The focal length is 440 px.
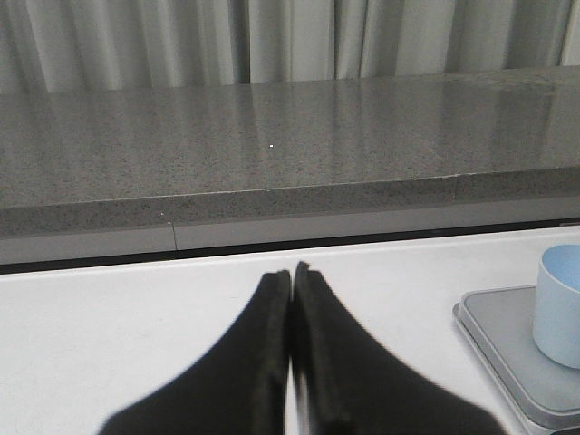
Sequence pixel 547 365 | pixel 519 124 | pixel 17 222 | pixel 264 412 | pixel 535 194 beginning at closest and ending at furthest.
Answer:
pixel 264 412 → pixel 547 365 → pixel 17 222 → pixel 535 194 → pixel 519 124

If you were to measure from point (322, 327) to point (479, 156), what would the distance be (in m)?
0.607

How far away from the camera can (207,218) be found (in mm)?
564

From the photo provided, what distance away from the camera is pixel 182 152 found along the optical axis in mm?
679

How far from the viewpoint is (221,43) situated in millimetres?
1077

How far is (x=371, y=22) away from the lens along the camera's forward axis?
1.080 meters

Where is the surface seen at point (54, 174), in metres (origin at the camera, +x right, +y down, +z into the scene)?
(-0.325, -0.032, 0.618)

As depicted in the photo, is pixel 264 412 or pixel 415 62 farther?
pixel 415 62

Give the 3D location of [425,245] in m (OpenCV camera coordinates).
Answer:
(0.181, 0.064, 0.600)

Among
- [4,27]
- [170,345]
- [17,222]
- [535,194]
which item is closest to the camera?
[170,345]

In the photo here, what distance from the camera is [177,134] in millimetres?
756

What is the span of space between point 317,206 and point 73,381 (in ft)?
1.063

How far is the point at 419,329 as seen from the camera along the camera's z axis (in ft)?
1.517

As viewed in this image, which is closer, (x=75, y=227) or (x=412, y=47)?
(x=75, y=227)

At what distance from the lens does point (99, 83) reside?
43.82 inches

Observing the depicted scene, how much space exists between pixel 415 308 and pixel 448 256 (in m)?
0.119

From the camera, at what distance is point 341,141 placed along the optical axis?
70.3 cm

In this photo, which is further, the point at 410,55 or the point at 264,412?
the point at 410,55

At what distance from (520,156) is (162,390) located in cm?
65.8

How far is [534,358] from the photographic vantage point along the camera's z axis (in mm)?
376

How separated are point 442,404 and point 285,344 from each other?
0.113ft

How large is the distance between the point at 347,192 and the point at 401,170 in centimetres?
8.4

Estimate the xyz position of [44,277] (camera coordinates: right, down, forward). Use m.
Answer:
(-0.305, 0.100, 0.556)
